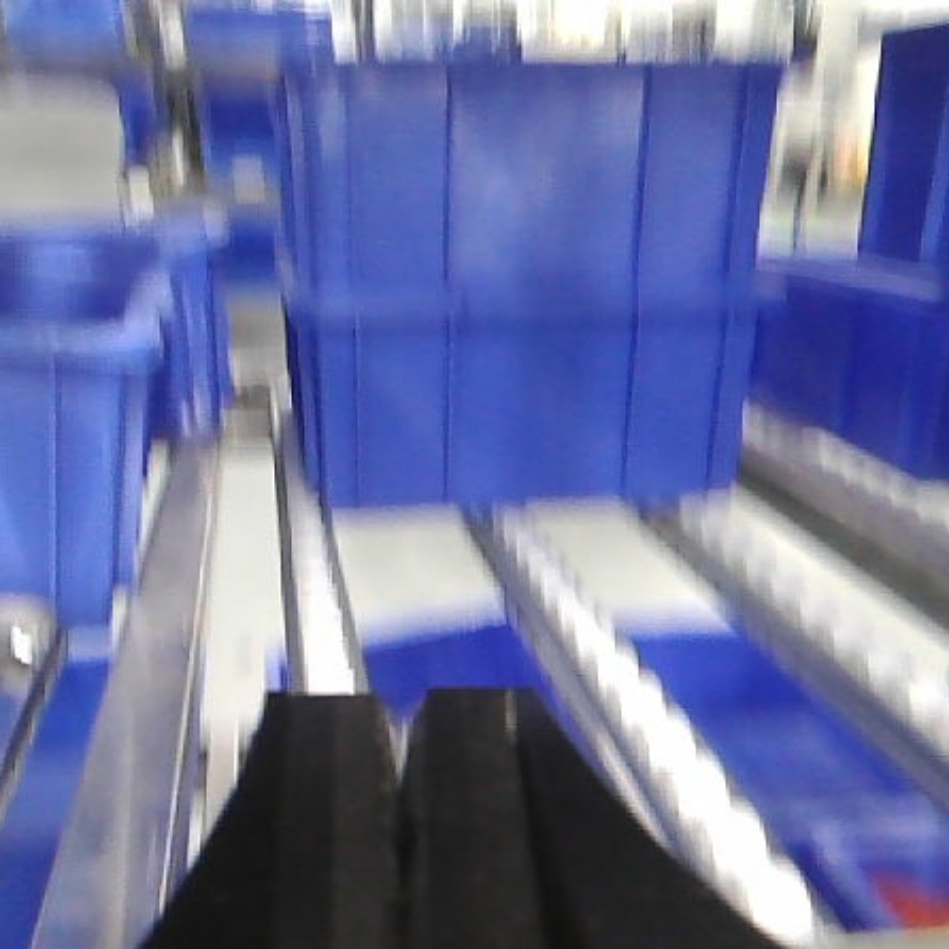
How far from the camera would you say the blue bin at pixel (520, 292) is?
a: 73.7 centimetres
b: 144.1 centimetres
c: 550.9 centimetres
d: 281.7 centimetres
a
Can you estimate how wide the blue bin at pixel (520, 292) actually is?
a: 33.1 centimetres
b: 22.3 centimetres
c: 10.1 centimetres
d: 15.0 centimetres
a
